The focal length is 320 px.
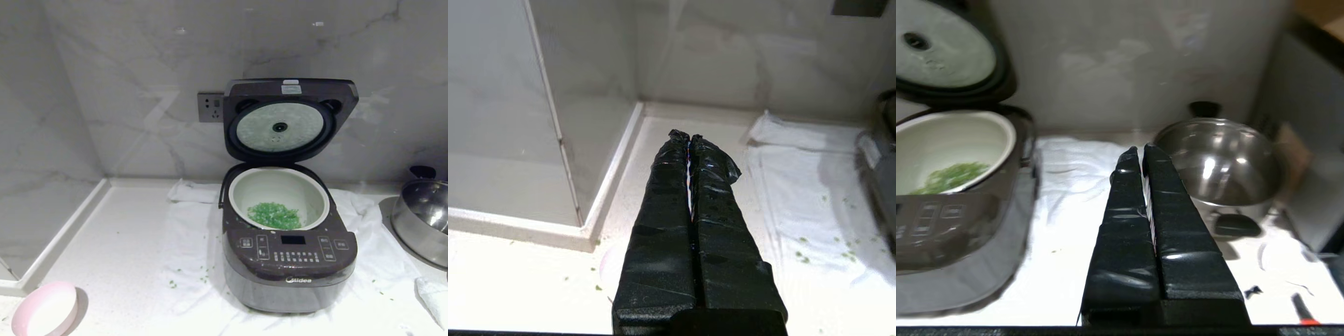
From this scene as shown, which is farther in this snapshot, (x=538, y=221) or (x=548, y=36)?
(x=538, y=221)

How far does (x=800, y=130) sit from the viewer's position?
731 millimetres

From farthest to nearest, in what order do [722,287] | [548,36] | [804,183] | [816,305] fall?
1. [804,183]
2. [816,305]
3. [548,36]
4. [722,287]

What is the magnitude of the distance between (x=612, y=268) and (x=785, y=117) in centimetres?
53.5

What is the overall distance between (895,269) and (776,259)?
17.7 cm

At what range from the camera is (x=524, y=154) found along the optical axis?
413mm

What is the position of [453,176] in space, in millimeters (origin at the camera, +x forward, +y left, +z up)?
(465, 329, -13)

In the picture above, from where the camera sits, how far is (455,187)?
1.582ft

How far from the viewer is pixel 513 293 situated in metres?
0.458

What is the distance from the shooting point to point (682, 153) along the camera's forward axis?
12.0cm

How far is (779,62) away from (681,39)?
0.717ft

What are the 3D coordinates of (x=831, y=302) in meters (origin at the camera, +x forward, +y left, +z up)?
(0.468, -0.228, -0.193)

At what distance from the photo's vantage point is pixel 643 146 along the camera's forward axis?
2.411 ft

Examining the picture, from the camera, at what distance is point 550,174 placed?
43.0 centimetres

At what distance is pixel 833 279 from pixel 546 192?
17.53 inches

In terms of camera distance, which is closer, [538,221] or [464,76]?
[464,76]

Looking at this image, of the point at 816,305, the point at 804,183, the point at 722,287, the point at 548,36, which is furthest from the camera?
the point at 804,183

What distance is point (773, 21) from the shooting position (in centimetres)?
66.0

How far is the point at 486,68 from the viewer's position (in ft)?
1.100

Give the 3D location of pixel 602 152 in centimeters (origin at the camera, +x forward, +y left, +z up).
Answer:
(56.3, 12.2, 2.6)

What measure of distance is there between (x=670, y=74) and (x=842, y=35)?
0.362 metres

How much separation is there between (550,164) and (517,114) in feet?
0.255
